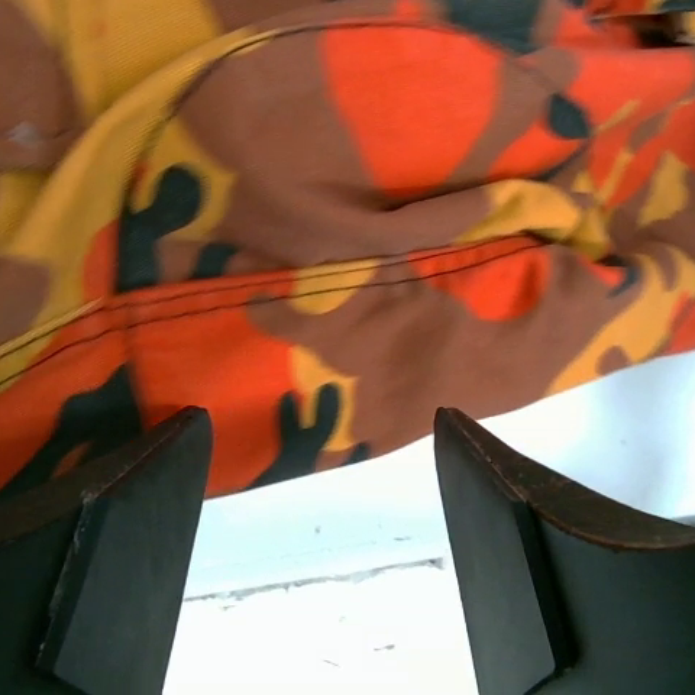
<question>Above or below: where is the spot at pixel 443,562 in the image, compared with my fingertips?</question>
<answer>below</answer>
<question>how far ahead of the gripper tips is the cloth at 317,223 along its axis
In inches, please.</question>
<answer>2.3 in</answer>
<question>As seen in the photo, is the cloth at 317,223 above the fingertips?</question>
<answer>yes</answer>
